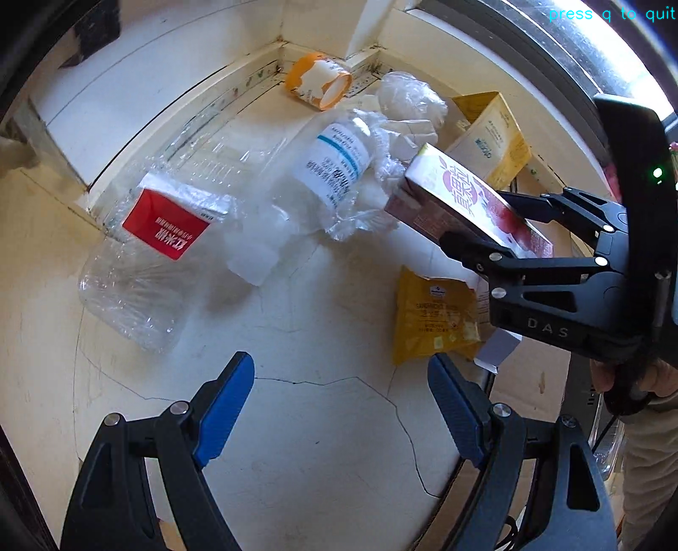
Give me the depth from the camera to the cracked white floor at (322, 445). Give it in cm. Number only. 15.3
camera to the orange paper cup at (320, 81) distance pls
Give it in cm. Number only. 18.2
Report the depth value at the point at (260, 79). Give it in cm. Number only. 21.1
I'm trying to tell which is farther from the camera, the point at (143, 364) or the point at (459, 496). point at (459, 496)
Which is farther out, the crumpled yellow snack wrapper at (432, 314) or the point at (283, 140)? point at (283, 140)
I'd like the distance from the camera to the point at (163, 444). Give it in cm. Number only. 5.2
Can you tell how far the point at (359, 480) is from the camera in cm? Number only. 15.1
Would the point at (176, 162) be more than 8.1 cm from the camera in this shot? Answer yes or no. Yes.
